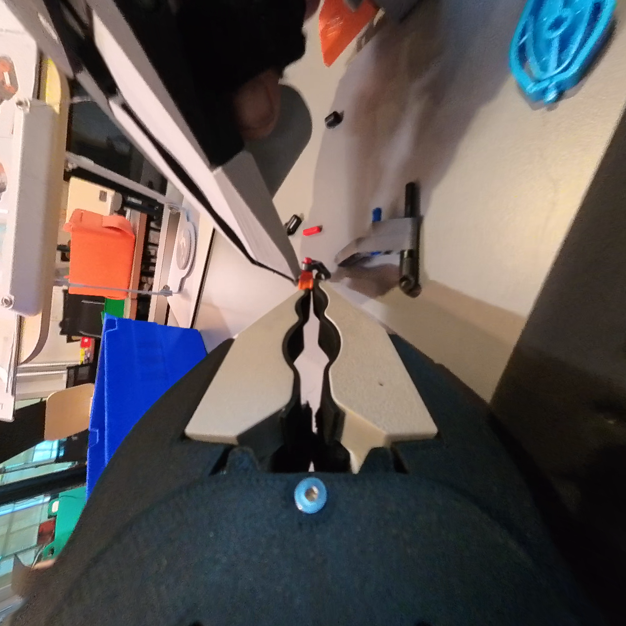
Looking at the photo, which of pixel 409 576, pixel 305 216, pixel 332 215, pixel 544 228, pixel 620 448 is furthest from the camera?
pixel 305 216

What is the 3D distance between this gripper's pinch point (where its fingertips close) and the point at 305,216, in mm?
76

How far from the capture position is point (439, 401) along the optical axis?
71mm

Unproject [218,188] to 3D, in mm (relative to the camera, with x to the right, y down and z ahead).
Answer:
(-33, -44, 92)

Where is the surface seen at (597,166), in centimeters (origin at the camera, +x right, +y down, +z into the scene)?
(8.7, -4.5, 8.0)

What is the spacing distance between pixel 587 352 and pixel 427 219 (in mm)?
82

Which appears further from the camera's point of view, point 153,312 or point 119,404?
point 153,312

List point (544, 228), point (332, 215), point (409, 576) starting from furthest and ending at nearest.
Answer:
point (332, 215) → point (544, 228) → point (409, 576)

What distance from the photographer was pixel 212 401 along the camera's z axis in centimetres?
7.1

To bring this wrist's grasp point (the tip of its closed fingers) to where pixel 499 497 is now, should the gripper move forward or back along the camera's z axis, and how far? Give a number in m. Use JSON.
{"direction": "back", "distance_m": 0.099}

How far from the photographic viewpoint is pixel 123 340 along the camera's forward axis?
0.28 m

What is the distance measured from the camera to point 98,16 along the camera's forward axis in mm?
64

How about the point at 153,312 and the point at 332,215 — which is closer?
the point at 332,215

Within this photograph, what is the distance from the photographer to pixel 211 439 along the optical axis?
6.3 centimetres

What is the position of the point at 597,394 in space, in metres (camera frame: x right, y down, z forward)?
(0.076, 0.022, 0.070)

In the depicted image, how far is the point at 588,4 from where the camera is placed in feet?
0.27

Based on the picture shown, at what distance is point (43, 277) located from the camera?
279 millimetres

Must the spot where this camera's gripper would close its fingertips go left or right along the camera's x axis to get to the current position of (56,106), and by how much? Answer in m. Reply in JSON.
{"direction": "left", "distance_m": 0.264}

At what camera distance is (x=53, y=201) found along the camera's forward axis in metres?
0.28

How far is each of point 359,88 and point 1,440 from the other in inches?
86.01

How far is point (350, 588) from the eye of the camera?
0.128 feet

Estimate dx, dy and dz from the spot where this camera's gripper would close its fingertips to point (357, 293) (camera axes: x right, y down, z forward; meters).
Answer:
(0.027, 0.004, 0.006)

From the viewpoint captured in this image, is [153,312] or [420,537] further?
[153,312]

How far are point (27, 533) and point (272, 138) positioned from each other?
7.69 meters

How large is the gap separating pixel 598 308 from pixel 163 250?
636 millimetres

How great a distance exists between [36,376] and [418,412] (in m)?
6.30

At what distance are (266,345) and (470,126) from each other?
12.9 centimetres
